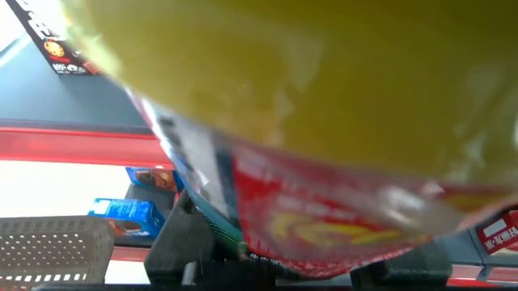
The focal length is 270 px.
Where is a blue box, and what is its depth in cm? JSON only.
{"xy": [133, 217], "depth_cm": 51.3}
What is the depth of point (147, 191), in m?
0.65
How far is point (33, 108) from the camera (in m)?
0.29
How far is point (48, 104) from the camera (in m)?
0.30
